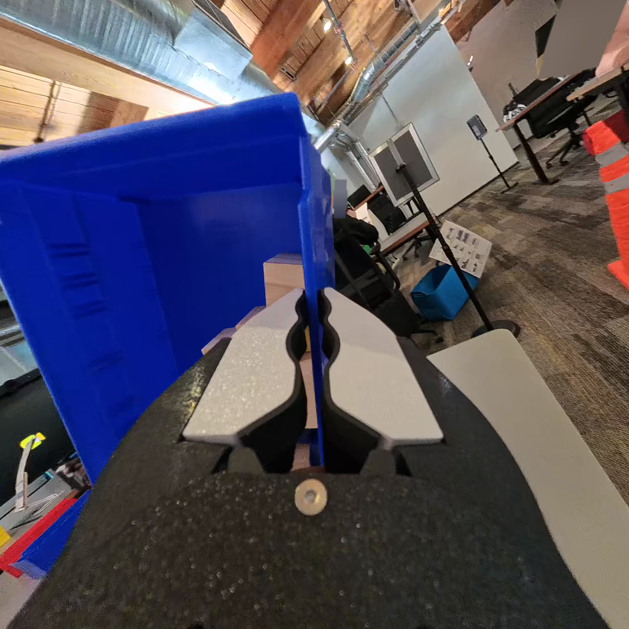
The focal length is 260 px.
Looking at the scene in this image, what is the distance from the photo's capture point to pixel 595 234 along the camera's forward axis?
1.70 meters

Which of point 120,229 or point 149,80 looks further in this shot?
point 149,80

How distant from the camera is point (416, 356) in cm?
8.7

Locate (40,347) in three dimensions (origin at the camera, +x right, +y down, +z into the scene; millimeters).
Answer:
(-194, 23, 187)

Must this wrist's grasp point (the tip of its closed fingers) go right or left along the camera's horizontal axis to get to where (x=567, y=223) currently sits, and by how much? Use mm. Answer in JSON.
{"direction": "right", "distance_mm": 1959}

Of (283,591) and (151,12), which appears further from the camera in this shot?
(151,12)

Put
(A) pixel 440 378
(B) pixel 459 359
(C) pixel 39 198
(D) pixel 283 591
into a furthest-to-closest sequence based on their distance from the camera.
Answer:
(B) pixel 459 359
(C) pixel 39 198
(A) pixel 440 378
(D) pixel 283 591

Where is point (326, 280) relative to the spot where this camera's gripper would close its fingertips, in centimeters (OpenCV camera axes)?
(0.8, -1.0, 1.0)

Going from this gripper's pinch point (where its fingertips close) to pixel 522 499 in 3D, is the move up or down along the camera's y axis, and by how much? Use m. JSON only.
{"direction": "down", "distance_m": 0.047}

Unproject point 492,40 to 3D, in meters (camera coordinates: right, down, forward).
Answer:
(3.176, -4.885, 4.699)

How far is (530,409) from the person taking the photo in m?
0.29

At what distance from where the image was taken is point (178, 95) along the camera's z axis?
242.5 cm

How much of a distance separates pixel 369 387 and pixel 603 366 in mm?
1402

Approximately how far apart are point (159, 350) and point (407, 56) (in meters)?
6.28

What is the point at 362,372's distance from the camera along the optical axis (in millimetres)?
81

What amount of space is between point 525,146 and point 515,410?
4199mm

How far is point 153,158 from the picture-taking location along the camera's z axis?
155 millimetres

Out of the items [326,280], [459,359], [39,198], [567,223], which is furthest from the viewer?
[567,223]

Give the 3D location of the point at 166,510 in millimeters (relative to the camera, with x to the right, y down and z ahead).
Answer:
(-27, 35, 47)

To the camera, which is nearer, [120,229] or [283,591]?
[283,591]

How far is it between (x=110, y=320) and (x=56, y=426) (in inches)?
168.97

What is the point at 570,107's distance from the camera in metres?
3.05

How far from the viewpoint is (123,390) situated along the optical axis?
0.24 meters

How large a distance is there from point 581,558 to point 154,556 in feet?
0.92

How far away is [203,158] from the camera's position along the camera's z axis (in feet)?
0.51

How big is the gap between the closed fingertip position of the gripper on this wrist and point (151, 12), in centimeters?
242.8

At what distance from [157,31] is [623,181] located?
255.7cm
